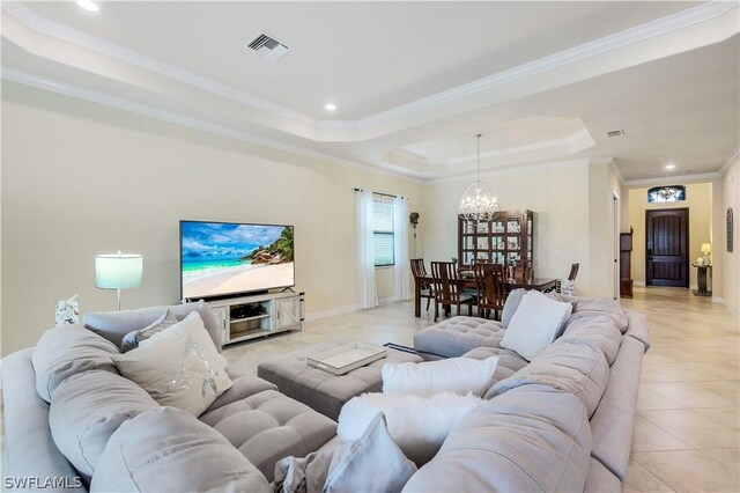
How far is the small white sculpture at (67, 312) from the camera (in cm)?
236.1
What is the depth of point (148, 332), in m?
1.845
